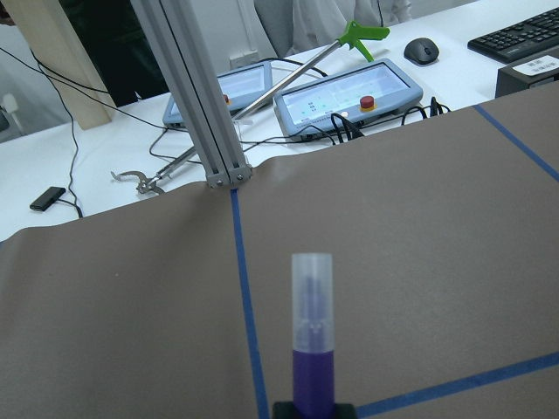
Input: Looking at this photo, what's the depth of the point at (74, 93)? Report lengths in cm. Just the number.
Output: 113
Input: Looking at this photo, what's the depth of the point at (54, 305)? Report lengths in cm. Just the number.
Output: 52
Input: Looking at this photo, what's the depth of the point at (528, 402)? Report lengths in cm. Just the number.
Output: 32
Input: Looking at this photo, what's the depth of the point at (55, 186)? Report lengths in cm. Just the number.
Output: 99
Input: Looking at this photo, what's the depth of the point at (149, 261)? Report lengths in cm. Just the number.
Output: 55
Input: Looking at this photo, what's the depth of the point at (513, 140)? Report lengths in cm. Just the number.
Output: 56
